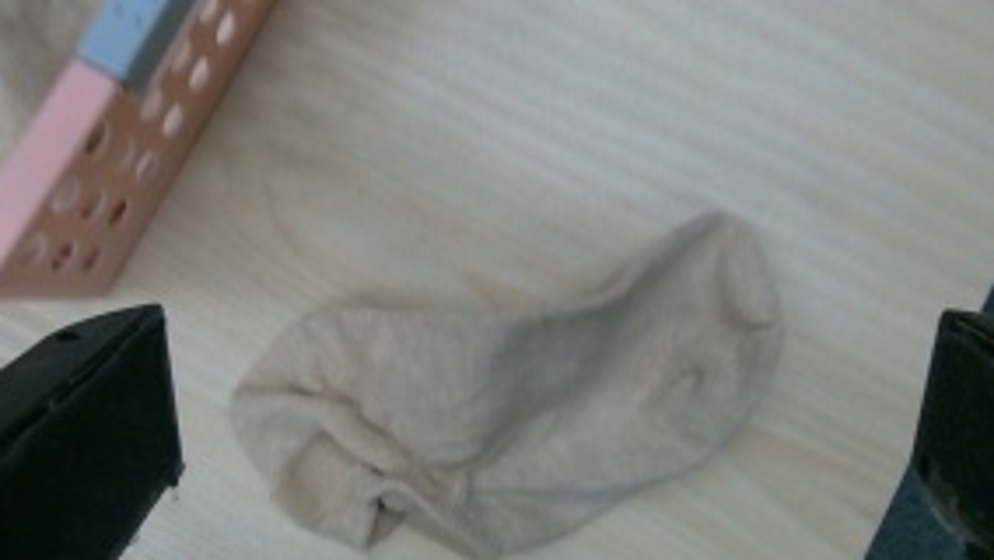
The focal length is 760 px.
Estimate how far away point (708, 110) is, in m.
0.236
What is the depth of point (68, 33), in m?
0.196
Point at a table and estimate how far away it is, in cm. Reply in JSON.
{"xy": [715, 57], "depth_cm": 23.7}
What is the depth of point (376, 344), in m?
0.229
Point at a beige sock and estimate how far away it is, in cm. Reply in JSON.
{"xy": [505, 390], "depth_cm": 22.9}
